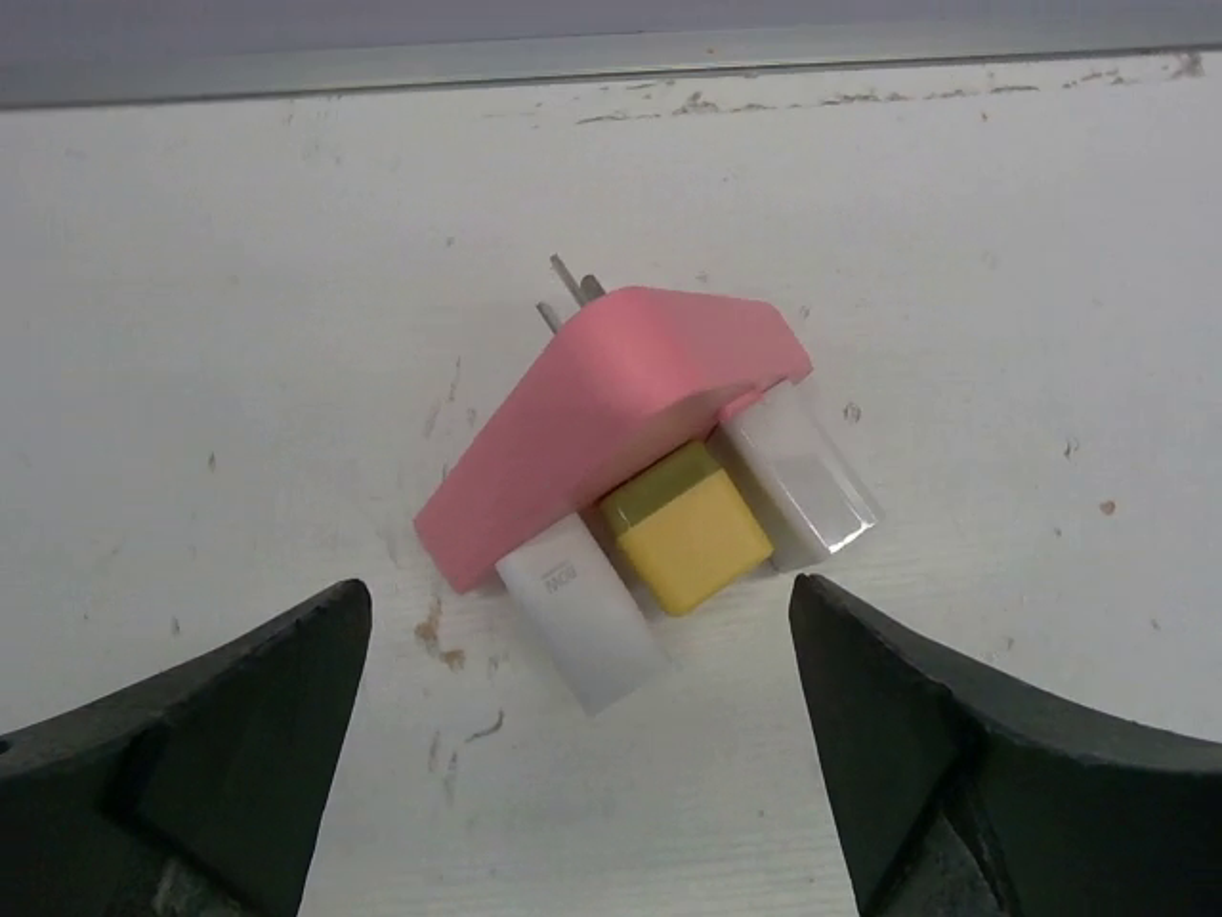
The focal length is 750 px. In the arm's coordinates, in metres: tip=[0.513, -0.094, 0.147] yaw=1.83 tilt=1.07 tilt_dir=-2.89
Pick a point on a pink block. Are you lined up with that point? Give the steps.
Pink block: pixel (634, 381)
Spot straight below the gripper: (587, 605)
Error right in the image ≈ 0.010 m
Error up in the image ≈ 0.046 m
Image right, in the arm's axes = (cos(yaw), sin(yaw)) = (cos(1.83), sin(1.83)) = (-0.256, 0.967)
Image up, in the arm's axes = (-sin(yaw), cos(yaw)) = (-0.967, -0.256)
Move = error right × image right + error up × image up = 0.010 × (-0.256, 0.967) + 0.046 × (-0.967, -0.256) = (-0.047, -0.002) m
Target = tip + move = (0.513, -0.094) + (-0.047, -0.002) = (0.466, -0.096) m
Distance to move = √((-0.047)² + (-0.002)²) = 0.047 m
Lined up (within 0.02 m)? 0.047 ≥ 0.02, so no
